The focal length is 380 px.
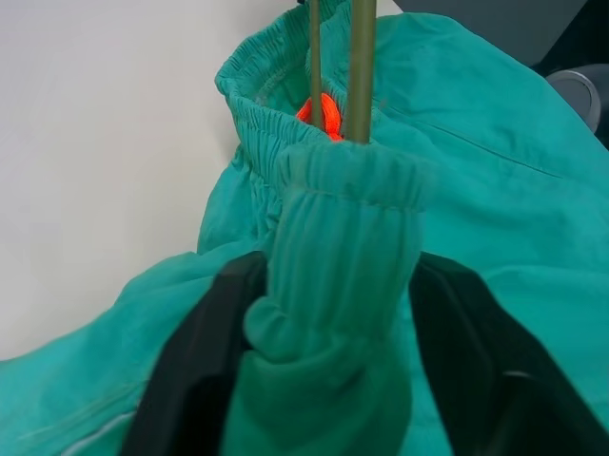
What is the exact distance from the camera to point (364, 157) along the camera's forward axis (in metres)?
0.067

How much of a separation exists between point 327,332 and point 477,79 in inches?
7.47

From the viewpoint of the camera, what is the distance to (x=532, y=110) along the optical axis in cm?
18.8

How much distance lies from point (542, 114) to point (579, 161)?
30mm

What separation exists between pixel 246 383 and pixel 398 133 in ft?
0.521

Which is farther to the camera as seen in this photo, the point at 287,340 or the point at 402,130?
the point at 402,130

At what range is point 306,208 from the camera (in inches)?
2.75

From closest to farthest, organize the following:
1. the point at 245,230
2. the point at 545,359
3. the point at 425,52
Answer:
the point at 545,359 → the point at 245,230 → the point at 425,52

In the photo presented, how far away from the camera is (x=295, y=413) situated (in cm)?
6.8

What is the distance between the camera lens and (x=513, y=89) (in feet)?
0.640

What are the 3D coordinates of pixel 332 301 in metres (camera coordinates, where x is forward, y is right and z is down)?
(0.068, 0.005, 0.013)

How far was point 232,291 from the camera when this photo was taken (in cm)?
7.4

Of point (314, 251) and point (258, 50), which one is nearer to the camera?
point (314, 251)

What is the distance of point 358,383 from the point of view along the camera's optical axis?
70 millimetres

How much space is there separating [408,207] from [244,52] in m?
0.146

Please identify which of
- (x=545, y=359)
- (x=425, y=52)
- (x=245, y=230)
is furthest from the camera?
(x=425, y=52)

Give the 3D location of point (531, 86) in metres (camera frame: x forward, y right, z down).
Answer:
(0.193, 0.118, -0.075)

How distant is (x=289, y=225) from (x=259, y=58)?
0.458 ft

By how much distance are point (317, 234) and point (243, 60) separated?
143mm

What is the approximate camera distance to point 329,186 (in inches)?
2.68

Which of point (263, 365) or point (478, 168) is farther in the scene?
point (478, 168)

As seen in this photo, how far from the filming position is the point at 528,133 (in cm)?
18.3

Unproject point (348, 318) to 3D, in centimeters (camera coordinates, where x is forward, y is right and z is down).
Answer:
(6.8, 0.8, 1.6)
